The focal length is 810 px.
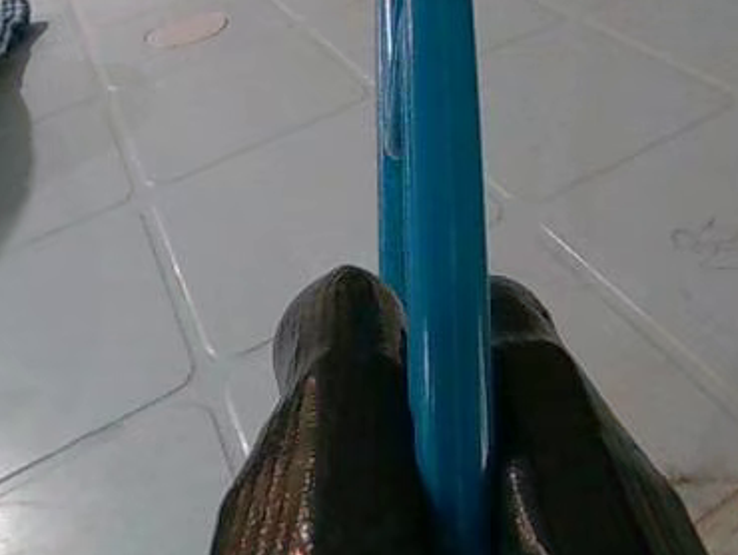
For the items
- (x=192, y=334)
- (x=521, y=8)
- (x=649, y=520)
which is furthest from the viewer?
(x=521, y=8)

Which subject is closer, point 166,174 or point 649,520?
point 649,520

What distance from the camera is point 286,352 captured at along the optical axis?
82mm

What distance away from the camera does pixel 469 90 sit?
0.244 feet

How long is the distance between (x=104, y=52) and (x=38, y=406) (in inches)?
11.18

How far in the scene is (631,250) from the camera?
244 millimetres

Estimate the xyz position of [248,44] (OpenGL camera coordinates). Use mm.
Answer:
(-64, 121, -424)

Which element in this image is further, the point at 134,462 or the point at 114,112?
the point at 114,112

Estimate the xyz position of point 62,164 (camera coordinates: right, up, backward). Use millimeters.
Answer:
(-130, 48, -340)

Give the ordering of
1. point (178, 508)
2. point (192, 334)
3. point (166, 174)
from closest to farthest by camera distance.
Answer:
point (178, 508), point (192, 334), point (166, 174)

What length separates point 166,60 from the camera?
0.42 metres

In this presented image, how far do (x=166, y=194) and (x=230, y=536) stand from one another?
26.0 centimetres

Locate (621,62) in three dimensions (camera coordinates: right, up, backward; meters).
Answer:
(0.106, 0.091, -0.348)

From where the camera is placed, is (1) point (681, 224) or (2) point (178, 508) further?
(1) point (681, 224)

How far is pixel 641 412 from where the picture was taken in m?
0.20

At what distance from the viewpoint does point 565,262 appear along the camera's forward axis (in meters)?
0.24

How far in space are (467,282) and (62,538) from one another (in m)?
0.15

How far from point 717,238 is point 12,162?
0.28 m

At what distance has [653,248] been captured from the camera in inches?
9.58

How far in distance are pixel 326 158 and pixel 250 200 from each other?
36 mm

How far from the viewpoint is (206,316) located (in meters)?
0.24

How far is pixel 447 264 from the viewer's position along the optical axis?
0.07 m

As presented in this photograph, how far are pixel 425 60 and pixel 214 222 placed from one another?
21.9 centimetres
